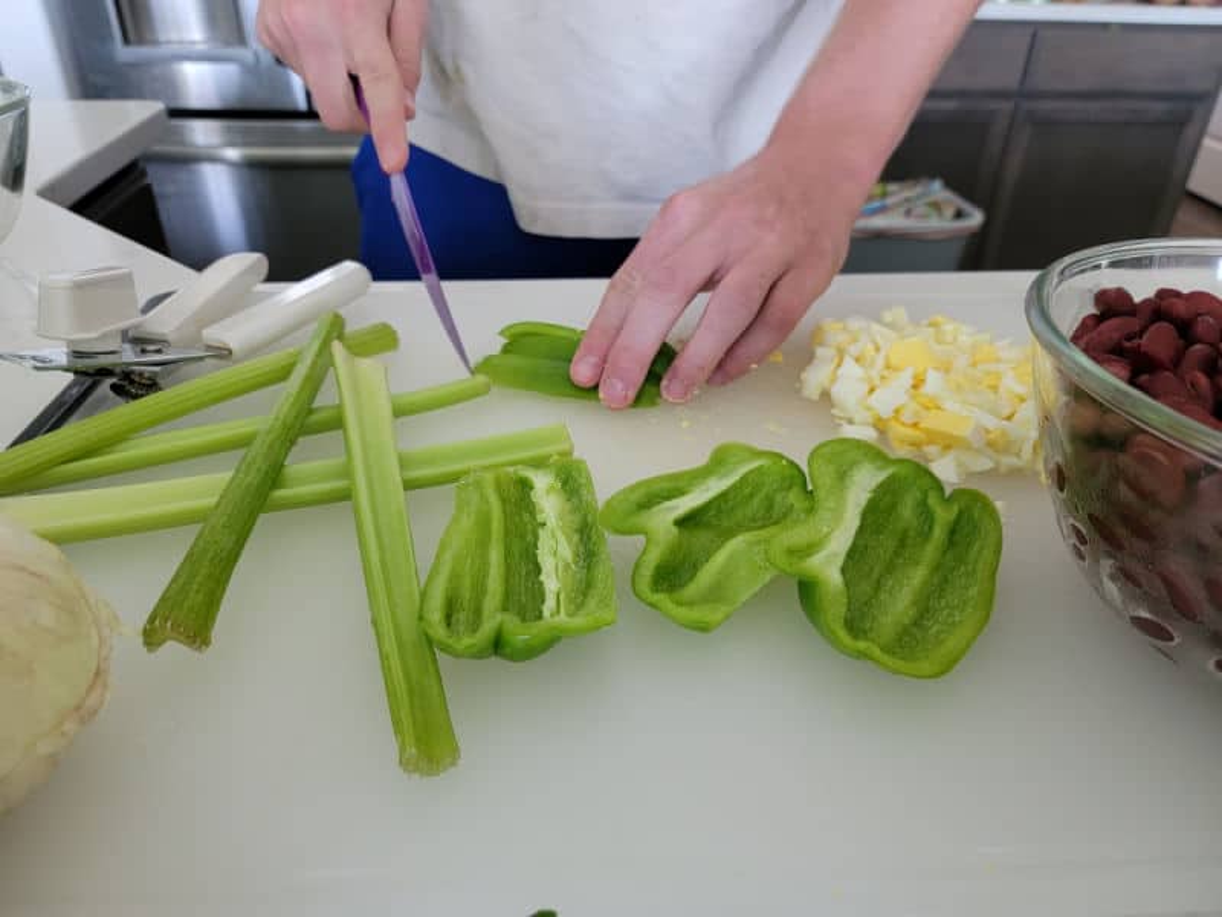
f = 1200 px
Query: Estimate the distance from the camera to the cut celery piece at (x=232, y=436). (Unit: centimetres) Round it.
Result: Approximately 51 cm
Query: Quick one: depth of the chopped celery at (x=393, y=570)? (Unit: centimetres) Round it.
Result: Approximately 44 cm
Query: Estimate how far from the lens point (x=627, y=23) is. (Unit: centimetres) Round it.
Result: Approximately 68 cm
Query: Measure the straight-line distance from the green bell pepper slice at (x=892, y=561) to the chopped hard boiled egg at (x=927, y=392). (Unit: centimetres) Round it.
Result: Approximately 11 cm
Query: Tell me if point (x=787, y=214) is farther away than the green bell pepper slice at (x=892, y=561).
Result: Yes
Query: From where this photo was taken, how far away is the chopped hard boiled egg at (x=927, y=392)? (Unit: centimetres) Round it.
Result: Approximately 54 cm
